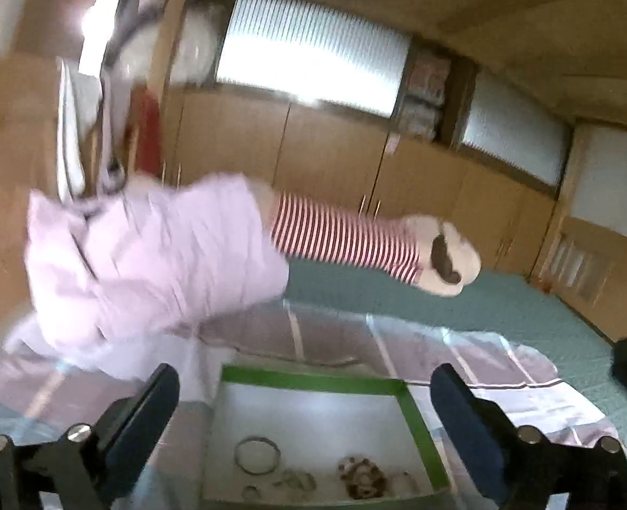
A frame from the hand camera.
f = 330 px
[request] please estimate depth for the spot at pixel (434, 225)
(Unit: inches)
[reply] approximately 43.6 inches
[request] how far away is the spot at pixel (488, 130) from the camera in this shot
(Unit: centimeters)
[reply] approximately 124.6 centimeters
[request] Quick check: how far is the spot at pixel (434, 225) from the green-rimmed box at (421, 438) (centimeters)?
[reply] approximately 86.5 centimeters
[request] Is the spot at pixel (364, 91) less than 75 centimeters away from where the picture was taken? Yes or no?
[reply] no
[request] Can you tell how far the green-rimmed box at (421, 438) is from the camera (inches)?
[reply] approximately 14.5 inches
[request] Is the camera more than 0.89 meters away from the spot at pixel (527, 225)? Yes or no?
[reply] yes
